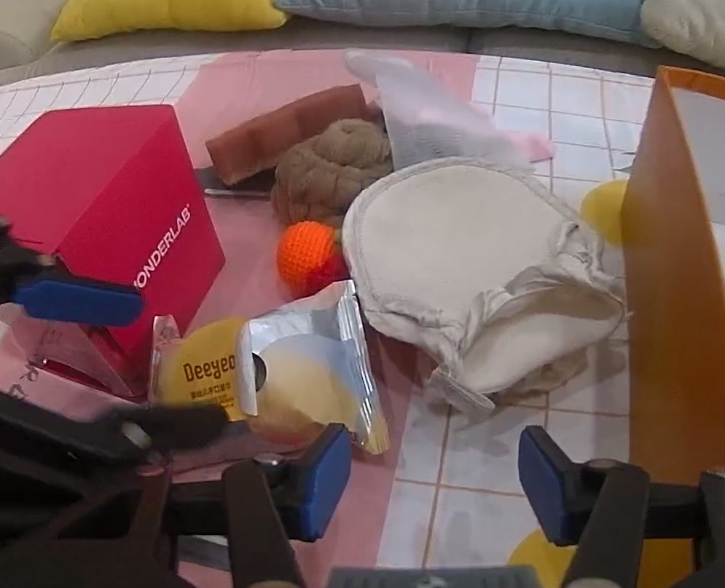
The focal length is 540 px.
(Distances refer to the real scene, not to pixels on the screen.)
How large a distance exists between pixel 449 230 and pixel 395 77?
0.123 meters

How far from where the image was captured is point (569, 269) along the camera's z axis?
23.8 centimetres

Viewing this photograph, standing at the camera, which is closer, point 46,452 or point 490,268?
point 46,452

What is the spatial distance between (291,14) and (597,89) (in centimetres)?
36.0

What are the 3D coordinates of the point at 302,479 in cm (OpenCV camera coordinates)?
(-1.2, 3.4, 9.8)

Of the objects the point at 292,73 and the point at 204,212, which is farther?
the point at 292,73

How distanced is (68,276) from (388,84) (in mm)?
244

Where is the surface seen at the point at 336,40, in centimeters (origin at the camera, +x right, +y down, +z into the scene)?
(-3.6, -29.2, 58.7)

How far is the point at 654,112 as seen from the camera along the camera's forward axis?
0.881 ft

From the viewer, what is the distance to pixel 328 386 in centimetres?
24.3

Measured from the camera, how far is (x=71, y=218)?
21.8 centimetres

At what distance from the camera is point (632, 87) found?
437 millimetres

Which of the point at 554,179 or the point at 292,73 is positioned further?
the point at 292,73

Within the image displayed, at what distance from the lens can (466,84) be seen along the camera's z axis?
1.540 ft

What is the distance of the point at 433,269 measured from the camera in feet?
0.944

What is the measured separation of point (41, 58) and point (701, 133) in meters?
0.950

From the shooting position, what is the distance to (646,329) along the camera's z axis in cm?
25.0
